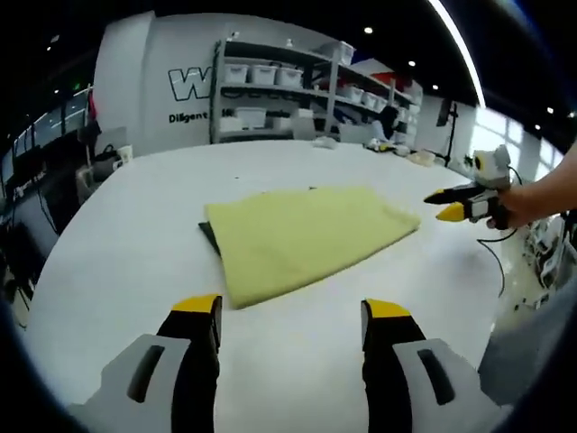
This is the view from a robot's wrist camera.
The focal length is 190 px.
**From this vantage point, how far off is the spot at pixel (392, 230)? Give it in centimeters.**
around 30.8 cm

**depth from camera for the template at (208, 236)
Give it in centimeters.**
around 25.1 cm

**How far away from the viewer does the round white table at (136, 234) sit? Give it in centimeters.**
around 23.4 cm

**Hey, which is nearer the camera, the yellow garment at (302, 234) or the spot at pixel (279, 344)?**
the spot at pixel (279, 344)

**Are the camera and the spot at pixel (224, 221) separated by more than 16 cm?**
yes

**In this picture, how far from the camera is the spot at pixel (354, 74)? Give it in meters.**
around 2.359 m

